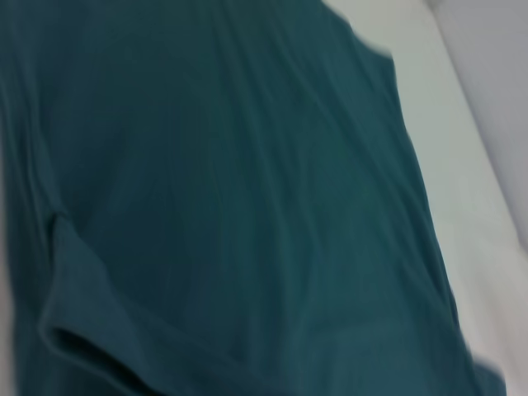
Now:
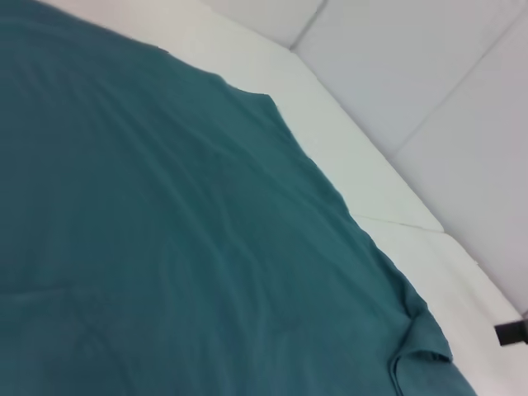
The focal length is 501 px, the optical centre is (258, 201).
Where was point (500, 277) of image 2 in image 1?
out of view
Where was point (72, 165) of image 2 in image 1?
[157, 86]
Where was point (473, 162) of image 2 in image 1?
out of view
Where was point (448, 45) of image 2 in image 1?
out of view
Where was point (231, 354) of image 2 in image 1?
[266, 342]
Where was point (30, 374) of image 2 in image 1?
[57, 329]
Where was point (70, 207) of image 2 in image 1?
[144, 137]
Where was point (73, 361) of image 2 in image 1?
[105, 321]
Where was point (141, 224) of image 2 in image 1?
[212, 172]
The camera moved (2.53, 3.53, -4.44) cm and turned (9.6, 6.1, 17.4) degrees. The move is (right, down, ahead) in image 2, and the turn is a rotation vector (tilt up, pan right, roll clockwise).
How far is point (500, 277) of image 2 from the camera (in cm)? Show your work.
In image 1: out of view, so can't triangulate
Depth: about 84.9 cm
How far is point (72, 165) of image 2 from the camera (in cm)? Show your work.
In image 1: (157, 86)
Lens distortion: small
Without the rotation = (157, 86) rotated by (-9.6, -6.1, -17.4) degrees = (85, 212)
Shift in y = 212 - 165 = 47 px
Pixels from centre = 212 - 201 = 11 px
Depth = (focal length * move down - pixels from centre * move ahead) / shift = (501 * 3.53 - 11 * (-4.44)) / 47 = (1768.53 - (-48.84)) / 47 = 1817.37 / 47 = 38.7 cm
